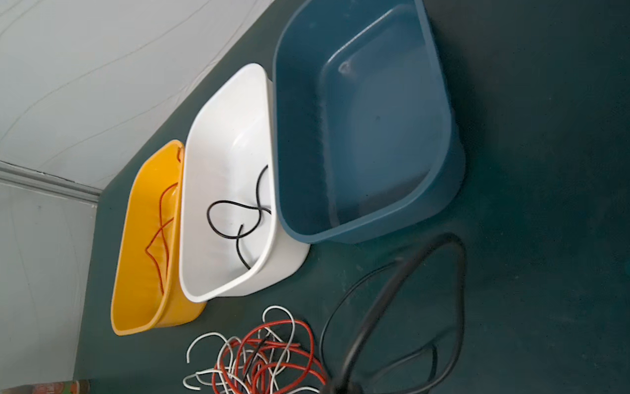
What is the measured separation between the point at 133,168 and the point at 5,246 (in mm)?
297

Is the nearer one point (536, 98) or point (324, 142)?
point (536, 98)

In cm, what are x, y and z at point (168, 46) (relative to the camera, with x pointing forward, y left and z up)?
(62.2, 25.3, 24.5)

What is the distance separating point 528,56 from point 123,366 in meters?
0.69

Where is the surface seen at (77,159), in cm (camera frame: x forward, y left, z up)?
(83.0, 54.8, 7.9)

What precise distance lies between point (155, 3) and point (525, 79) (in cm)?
55.3

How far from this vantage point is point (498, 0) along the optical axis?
0.913 ft

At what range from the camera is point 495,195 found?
236mm

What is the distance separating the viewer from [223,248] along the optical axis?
432mm

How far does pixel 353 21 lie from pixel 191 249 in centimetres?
30.4

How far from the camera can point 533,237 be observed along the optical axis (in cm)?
21.2

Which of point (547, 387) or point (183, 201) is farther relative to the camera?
point (183, 201)

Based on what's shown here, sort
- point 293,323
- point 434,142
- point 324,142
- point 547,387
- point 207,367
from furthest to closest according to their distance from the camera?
point 207,367 > point 324,142 > point 293,323 > point 434,142 > point 547,387

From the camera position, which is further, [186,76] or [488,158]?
[186,76]

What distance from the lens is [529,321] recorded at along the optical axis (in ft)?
0.66

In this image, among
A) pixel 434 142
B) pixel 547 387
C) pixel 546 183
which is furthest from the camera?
pixel 434 142

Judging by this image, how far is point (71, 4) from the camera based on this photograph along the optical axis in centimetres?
54.6

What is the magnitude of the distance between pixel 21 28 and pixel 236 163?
1.329ft

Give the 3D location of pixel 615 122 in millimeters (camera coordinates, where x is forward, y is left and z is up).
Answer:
(197, -190, 44)

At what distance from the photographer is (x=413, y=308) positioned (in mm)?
255

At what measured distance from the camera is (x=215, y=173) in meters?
0.47

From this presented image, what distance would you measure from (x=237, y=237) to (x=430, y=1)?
1.064 ft

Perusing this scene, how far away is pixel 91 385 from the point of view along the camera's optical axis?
2.114 feet
